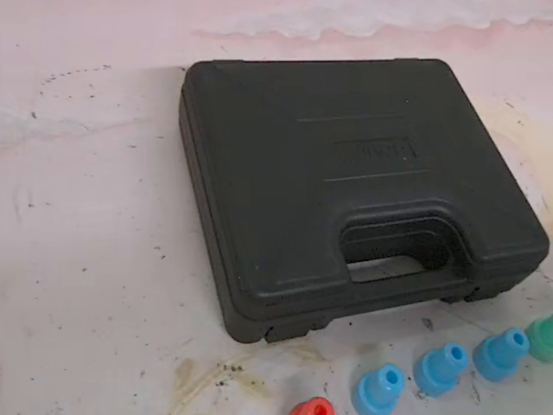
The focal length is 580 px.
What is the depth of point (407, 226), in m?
0.40
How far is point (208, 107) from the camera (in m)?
0.40
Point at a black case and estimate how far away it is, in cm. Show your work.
Position in the image: (343, 162)
Opposite edges: (338, 61), (389, 306)
Size in pixels = sqrt((389 - 338)**2 + (306 - 61)**2) = 250 px
Actual size ~ 18.2 cm
Distance = focal length * actual size / size in pixels = 580 * 18.2 / 250 = 42.2 cm
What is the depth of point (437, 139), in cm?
43.7
